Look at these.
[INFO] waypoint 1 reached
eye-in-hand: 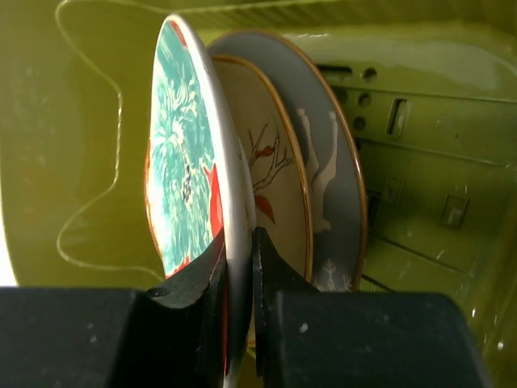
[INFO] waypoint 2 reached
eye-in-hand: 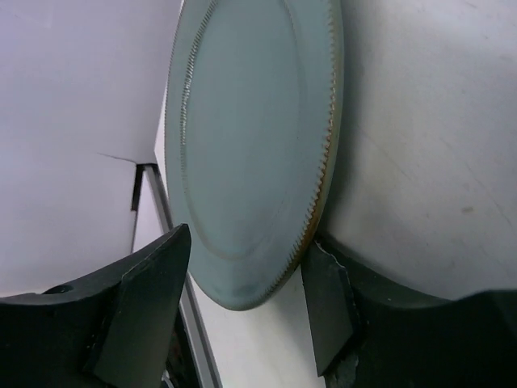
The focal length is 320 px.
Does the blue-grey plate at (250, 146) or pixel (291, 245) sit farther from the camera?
The blue-grey plate at (250, 146).
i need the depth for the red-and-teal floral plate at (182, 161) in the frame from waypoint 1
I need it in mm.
232 mm.
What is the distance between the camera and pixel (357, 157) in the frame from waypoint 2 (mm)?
119 mm.
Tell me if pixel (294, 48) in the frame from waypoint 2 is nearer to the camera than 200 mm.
Yes.
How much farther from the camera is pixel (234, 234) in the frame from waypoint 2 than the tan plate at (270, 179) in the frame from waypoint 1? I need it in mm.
36 mm.
